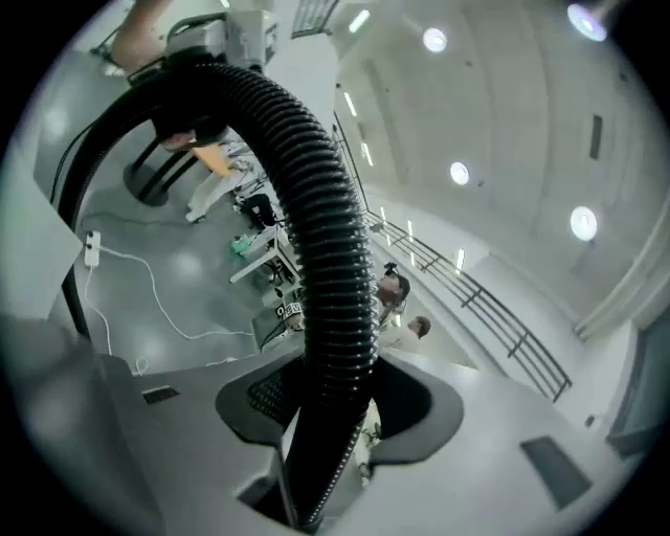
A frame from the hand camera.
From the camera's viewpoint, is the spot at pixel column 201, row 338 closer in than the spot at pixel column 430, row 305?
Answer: Yes.
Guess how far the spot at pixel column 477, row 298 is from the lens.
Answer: 2.60 metres.
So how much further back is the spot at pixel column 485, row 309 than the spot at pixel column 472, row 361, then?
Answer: 0.53 metres.
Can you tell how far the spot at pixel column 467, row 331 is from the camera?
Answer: 2.16 metres.
